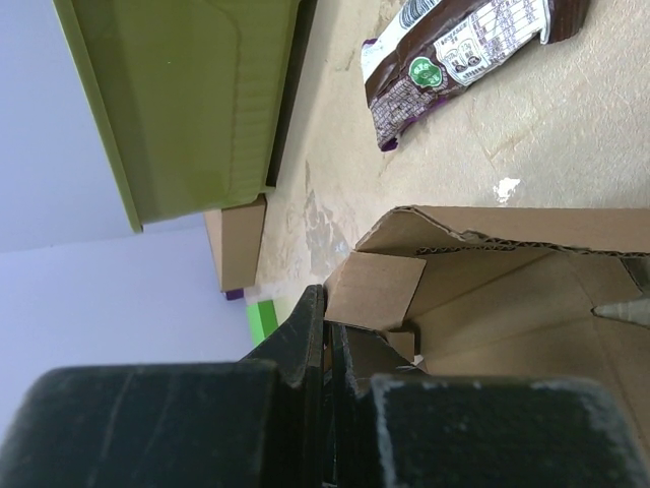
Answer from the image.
- the box at (500,289) distance from fingertips (centimeters): 7.5
